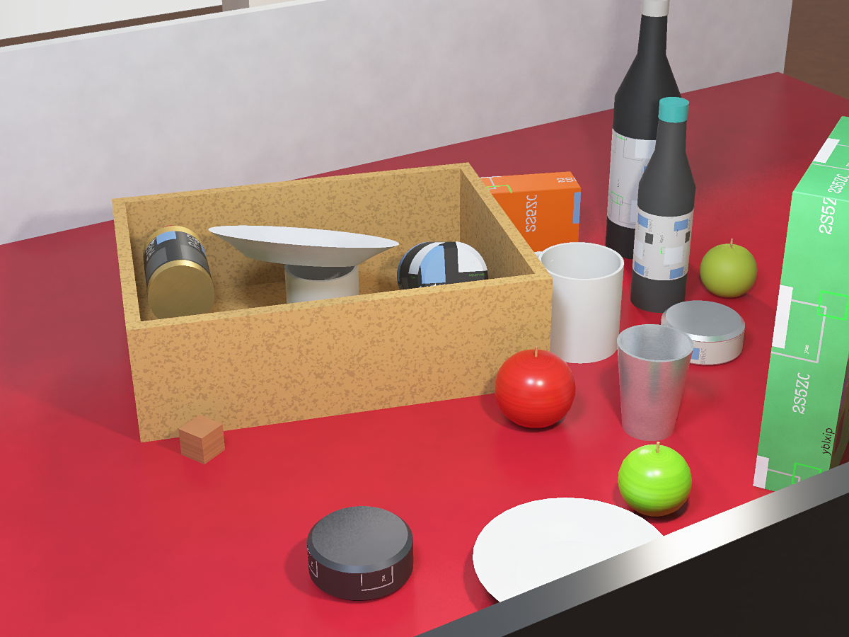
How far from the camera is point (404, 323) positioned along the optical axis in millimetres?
1269

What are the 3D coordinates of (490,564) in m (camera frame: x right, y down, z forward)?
(0.053, 0.196, 1.077)

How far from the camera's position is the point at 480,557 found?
1077mm

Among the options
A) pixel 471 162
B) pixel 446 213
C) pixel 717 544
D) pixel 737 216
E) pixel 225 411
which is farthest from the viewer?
pixel 471 162

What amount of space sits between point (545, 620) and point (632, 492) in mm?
531

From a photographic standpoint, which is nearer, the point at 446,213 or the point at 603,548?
the point at 603,548

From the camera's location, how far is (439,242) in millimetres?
1395

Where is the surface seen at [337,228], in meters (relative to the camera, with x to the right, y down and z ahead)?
(-0.098, -0.102, 1.525)

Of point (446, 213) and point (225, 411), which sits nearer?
point (225, 411)

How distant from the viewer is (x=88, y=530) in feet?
3.755

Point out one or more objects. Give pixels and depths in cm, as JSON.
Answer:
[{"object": "mug", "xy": [584, 300], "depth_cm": 134.6}]

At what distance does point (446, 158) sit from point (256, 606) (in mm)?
939

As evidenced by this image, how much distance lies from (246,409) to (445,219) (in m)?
0.395

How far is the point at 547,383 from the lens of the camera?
1.236 m

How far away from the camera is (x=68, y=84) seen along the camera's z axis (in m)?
1.597

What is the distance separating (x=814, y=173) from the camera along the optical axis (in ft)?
3.566

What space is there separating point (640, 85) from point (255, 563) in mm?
714

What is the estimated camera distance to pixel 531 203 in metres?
1.557
